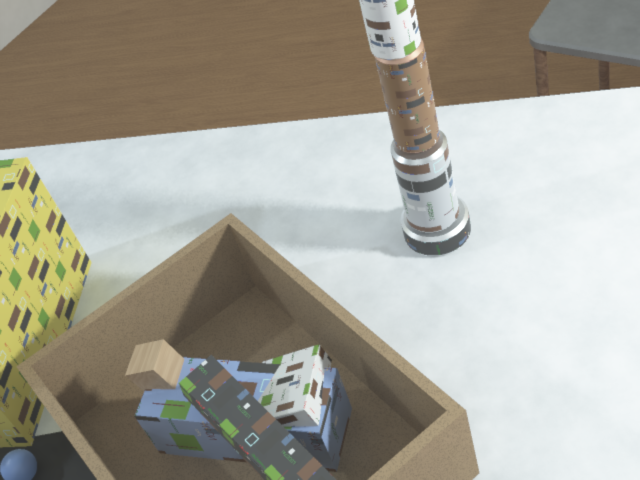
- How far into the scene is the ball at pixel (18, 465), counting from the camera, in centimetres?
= 106.0
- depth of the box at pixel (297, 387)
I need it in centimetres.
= 96.9
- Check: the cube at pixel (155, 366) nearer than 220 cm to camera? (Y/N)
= Y
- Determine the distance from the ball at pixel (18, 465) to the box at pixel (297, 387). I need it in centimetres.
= 34.2
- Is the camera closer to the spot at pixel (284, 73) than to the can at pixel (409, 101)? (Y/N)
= N
